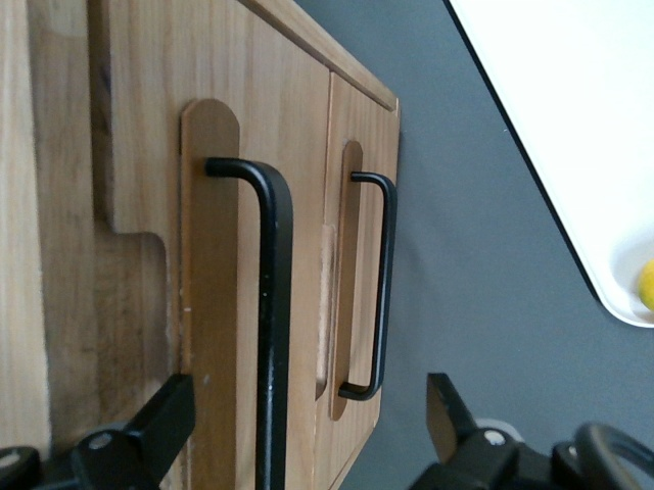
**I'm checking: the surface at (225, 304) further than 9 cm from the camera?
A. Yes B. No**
A

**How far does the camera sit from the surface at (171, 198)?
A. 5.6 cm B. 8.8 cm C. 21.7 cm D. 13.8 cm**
D

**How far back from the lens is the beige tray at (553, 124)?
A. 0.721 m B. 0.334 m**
B

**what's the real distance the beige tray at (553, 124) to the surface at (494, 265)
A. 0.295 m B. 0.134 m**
B

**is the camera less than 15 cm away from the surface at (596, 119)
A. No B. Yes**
A

